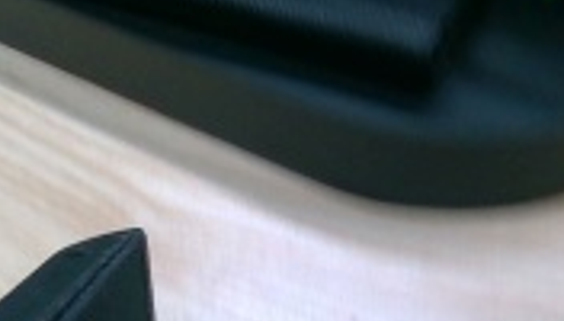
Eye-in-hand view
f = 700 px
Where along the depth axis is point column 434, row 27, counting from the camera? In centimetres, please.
20.6
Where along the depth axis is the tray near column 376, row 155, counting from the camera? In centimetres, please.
17.5
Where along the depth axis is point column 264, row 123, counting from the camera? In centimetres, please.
19.1
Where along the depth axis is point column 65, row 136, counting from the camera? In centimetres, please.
21.8
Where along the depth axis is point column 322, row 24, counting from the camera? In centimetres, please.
21.8
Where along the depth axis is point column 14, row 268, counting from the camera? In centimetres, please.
18.4
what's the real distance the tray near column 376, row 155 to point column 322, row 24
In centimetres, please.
6.0
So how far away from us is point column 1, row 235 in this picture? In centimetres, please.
19.3
